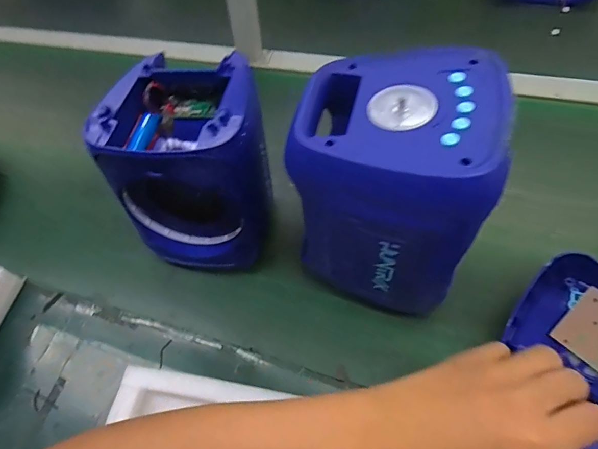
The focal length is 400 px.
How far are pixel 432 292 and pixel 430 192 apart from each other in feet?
0.54

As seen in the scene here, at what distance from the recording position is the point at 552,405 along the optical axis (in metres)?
0.29

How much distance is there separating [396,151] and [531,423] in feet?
0.66

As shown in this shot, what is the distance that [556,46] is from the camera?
74.5 centimetres

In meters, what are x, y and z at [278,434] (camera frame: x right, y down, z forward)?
(-0.016, 0.150, 0.289)

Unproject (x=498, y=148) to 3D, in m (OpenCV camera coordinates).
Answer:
(0.139, -0.053, 0.304)

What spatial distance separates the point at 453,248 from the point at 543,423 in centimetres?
14.3

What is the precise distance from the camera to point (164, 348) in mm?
467

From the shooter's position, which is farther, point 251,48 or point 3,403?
point 251,48

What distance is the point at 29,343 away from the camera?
479mm

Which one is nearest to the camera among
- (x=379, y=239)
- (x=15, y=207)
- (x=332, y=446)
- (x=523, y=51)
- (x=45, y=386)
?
(x=332, y=446)

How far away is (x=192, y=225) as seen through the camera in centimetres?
49.0

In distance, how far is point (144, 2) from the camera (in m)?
1.25

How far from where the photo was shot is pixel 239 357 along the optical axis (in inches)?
18.18

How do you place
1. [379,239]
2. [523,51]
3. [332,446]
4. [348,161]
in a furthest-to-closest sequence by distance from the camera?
1. [523,51]
2. [379,239]
3. [348,161]
4. [332,446]

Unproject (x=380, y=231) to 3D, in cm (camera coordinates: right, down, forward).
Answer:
(6.8, 0.6, 35.4)

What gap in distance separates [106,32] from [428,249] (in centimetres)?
130.1

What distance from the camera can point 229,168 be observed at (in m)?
0.39

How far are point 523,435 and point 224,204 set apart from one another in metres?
0.32

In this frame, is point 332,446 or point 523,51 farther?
point 523,51

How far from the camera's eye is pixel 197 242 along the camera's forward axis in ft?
1.67

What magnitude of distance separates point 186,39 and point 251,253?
3.702 feet
